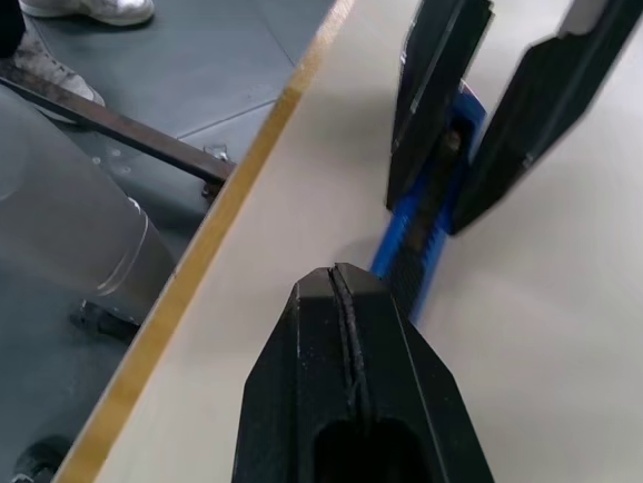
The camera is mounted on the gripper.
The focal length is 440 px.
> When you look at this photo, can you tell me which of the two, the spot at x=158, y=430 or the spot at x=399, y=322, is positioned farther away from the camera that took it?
Of the spot at x=158, y=430 and the spot at x=399, y=322, the one sitting further away is the spot at x=158, y=430.
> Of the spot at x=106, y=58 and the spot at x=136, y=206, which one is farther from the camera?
Of the pair the spot at x=136, y=206 and the spot at x=106, y=58, the one farther out is the spot at x=106, y=58.
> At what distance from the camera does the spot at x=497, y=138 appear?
In this image, the depth of the spot at x=497, y=138 is roughly 99mm.
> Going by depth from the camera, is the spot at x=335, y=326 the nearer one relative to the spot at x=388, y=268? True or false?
True
